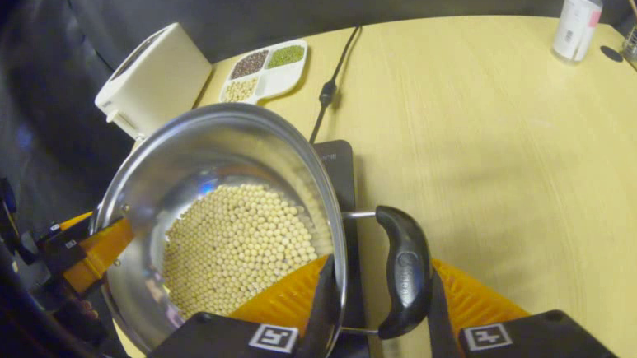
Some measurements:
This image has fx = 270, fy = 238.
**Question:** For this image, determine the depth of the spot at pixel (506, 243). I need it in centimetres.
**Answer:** Looks like 19.5 centimetres.

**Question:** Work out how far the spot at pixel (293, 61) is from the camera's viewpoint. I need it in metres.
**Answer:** The spot at pixel (293, 61) sits about 0.391 metres away.

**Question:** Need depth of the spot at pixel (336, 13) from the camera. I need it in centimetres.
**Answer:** 39.2 centimetres or so.

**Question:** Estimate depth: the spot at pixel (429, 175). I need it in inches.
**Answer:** 10.1 inches.

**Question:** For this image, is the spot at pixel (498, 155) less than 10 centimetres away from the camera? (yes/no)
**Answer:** No

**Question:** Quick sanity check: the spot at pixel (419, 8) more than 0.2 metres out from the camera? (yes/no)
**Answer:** Yes

